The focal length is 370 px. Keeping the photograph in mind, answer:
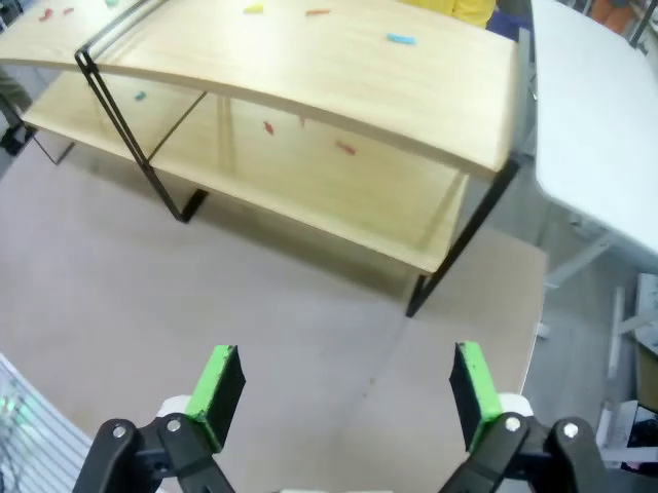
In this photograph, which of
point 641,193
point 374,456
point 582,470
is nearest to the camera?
point 582,470

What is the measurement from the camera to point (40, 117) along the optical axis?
21.52 inches

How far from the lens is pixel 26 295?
24.81 inches

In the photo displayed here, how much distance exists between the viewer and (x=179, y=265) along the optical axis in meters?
0.611

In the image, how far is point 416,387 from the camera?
0.472 metres

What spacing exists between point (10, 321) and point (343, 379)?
716 mm

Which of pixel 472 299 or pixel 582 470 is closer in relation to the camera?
pixel 582 470

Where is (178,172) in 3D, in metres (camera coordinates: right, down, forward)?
(-0.203, -0.120, 0.491)

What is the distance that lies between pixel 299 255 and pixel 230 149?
0.646ft

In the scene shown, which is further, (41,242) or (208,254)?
(41,242)

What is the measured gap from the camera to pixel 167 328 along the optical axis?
0.559 m

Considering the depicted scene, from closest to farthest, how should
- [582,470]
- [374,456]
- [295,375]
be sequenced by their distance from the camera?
[582,470] < [374,456] < [295,375]

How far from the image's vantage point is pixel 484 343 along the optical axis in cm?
48.6

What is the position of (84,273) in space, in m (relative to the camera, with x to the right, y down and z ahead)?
(-0.467, 0.031, 0.634)

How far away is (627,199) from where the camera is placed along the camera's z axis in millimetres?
603

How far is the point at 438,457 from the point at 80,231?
0.784m

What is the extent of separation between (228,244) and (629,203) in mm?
812

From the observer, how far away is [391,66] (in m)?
0.270

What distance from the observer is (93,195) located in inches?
28.80

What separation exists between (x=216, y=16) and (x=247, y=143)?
197 mm

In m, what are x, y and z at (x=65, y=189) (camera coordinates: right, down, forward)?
(-0.632, -0.167, 0.759)

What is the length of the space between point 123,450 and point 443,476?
45.6 cm

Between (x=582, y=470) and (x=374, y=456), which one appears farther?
(x=374, y=456)
